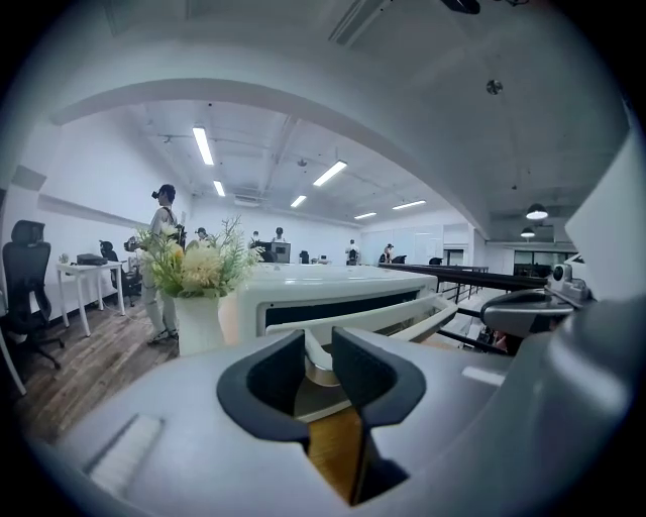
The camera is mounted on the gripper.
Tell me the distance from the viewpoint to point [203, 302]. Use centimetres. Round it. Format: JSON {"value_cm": 18}
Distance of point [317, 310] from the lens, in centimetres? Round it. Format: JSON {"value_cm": 19}
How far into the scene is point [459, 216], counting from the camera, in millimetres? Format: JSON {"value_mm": 4231}
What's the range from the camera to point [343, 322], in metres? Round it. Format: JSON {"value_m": 0.14}
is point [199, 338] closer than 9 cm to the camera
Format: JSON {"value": false}
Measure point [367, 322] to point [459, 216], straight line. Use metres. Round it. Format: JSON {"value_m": 6.63}
